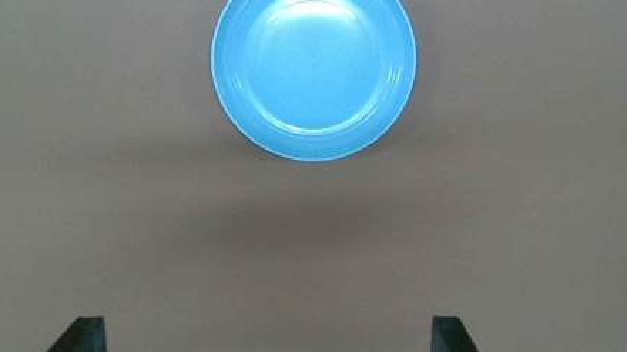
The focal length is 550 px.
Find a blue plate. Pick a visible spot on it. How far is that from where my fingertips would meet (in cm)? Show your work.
Where the fingertips would meet: pixel (270, 329), depth ≈ 16.4 cm
Blue plate: pixel (315, 36), depth ≈ 54.7 cm
Ahead = object depth - fingertip depth = 54.7 - 16.4 = 38.3 cm
Right of the fingertips ≈ 2.1 cm
Down from the fingertips ≈ -14.5 cm
Total distance = sqrt(ahead^2 + right^2 + down^2) = sqrt(38.3^2 + 2.1^2 + (-14.5)^2) = 41.0 cm
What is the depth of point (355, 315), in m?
0.610
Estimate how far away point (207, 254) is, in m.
0.593
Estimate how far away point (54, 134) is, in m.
0.567
